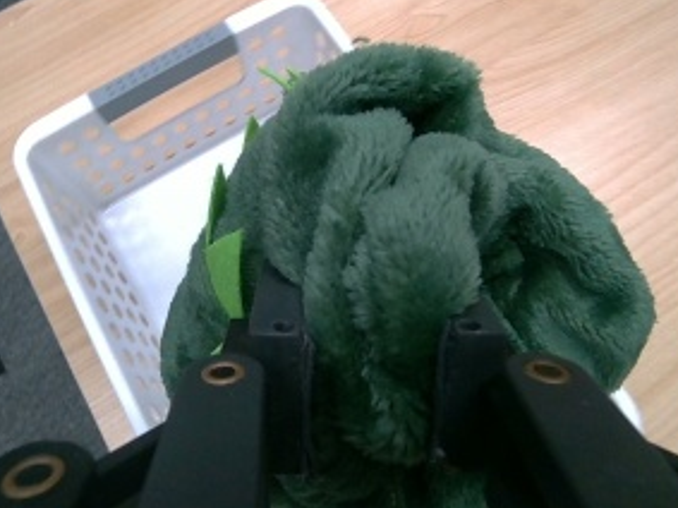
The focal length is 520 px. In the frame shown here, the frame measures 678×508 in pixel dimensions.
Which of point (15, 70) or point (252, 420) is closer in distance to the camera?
point (252, 420)

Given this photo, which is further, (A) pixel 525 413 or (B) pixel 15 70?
(B) pixel 15 70

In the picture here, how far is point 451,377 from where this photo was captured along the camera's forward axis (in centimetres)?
7.8

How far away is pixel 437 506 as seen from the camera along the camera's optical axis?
0.09 metres

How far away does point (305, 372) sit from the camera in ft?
0.25

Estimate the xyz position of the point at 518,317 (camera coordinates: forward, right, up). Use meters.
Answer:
(0.100, 0.034, -0.012)

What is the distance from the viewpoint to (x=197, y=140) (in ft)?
1.02

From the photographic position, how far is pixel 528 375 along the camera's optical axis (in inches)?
2.87

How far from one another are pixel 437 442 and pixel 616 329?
0.04 metres

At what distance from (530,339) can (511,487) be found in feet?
0.12

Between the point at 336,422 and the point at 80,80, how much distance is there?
0.34 metres

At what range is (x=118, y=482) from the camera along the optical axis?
65mm

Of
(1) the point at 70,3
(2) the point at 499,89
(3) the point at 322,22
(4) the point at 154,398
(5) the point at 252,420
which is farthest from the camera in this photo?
(1) the point at 70,3

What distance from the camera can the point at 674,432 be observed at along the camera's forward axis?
27.6 cm

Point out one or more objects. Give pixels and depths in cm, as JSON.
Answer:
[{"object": "fluffy dark green plush toy", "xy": [406, 286], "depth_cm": 7.7}]

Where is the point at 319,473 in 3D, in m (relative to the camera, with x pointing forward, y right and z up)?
(0.087, -0.003, -0.037)

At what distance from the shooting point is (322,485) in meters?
0.09

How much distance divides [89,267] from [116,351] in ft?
0.17
